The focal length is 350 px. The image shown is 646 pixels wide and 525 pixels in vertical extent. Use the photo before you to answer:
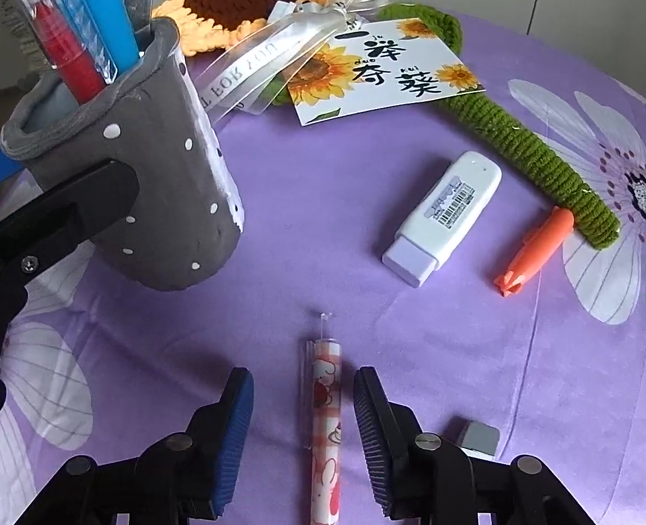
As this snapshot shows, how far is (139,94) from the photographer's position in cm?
7.2

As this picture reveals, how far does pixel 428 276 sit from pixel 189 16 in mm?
274

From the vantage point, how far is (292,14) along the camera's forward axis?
0.546 feet

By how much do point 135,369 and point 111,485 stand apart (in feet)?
0.28

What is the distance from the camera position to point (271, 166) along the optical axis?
0.596ft

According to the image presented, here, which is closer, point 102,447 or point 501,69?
point 102,447

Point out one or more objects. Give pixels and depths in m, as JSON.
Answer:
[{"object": "tabletop", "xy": [420, 307], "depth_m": 0.141}, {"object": "gift card", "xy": [381, 71], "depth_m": 0.179}, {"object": "patterned pink pen", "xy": [324, 465], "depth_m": 0.108}, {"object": "white correction tape", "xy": [443, 217], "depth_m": 0.143}, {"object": "small orange pen", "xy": [533, 254], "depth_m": 0.139}]

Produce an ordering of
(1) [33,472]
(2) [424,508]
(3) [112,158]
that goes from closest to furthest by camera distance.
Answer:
(2) [424,508], (3) [112,158], (1) [33,472]

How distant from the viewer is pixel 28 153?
6.4 cm

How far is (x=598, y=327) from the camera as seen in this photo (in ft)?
0.43

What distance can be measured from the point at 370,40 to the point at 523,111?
0.12 meters

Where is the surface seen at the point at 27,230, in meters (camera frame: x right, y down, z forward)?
(-0.076, -0.010, 0.065)

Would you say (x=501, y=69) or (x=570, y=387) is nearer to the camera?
(x=570, y=387)

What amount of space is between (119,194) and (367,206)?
113mm

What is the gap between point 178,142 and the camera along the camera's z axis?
9.4 centimetres

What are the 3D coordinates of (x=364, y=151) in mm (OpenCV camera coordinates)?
(23, -61, 183)

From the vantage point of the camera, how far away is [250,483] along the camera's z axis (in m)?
0.11

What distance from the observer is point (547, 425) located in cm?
11.2
